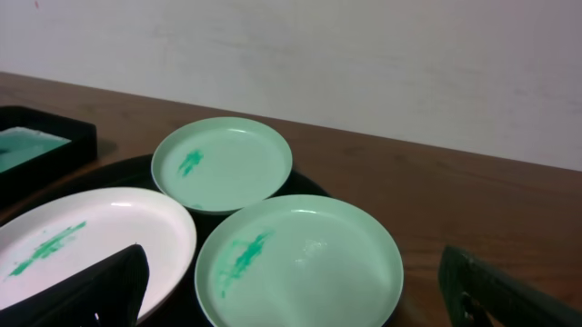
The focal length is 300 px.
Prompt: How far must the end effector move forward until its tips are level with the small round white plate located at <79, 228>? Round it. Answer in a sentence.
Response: Moving straight along its axis, the tool tip reaches the level of the small round white plate located at <79, 228> after 7 in.

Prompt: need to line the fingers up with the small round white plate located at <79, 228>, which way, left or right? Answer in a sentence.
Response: In the photo, the small round white plate located at <79, 228> is found to the left of the gripper.

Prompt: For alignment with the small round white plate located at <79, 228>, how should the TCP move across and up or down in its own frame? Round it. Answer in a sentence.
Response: Aligning the claw with the small round white plate located at <79, 228> in the end effector's frame takes 9 in to the left and 5 in down.

